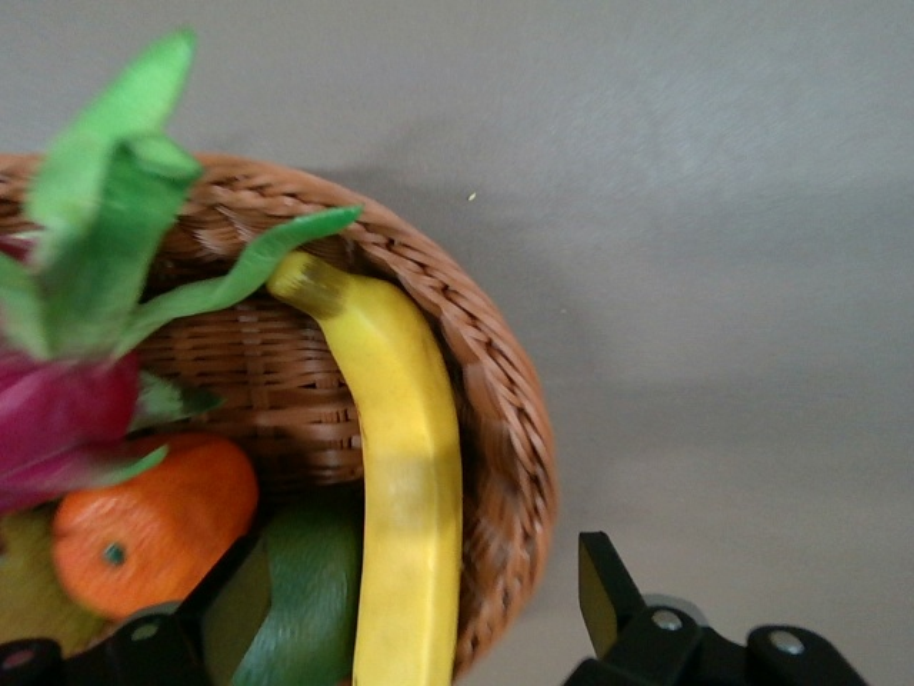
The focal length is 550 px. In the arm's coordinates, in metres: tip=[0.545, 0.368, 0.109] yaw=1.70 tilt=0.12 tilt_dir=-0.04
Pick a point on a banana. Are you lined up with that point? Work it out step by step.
Banana: at (406, 472)
Going straight down, the gripper lands at: (433, 473)
Gap right in the picture ≈ -0.010 m
Gap up in the picture ≈ 0.000 m
Picture right, in the arm's axes = (cos(yaw), sin(yaw)) = (cos(1.70), sin(1.70)) = (-0.129, 0.992)
Picture up, in the arm's axes = (-sin(yaw), cos(yaw)) = (-0.992, -0.129)
Move = gap right × picture right + gap up × picture up = -0.010 × (-0.129, 0.992) + 0.000 × (-0.992, -0.129) = (0.001, -0.010) m
Target = tip + move = (0.545, 0.368) + (0.001, -0.010) = (0.546, 0.358) m
Length of the move = √(0.001² + (-0.010)²) = 0.010 m
Lined up (within 0.02 m)? 0.010 < 0.02, so yes
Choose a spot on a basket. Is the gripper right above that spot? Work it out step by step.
Basket: at (501, 416)
Going straight down, the gripper lands at: (433, 473)
Gap right in the picture ≈ 0.026 m
Gap up in the picture ≈ 0.023 m
Picture right, in the arm's axes = (cos(yaw), sin(yaw)) = (cos(1.70), sin(1.70)) = (-0.129, 0.992)
Picture up, in the arm's axes = (-sin(yaw), cos(yaw)) = (-0.992, -0.129)
Move = gap right × picture right + gap up × picture up = 0.026 × (-0.129, 0.992) + 0.023 × (-0.992, -0.129) = (-0.026, 0.023) m
Target = tip + move = (0.545, 0.368) + (-0.026, 0.023) = (0.519, 0.391) m
Length of the move = √((-0.026)² + 0.023²) = 0.035 m
Lined up (within 0.02 m)? 0.035 ≥ 0.02, so no
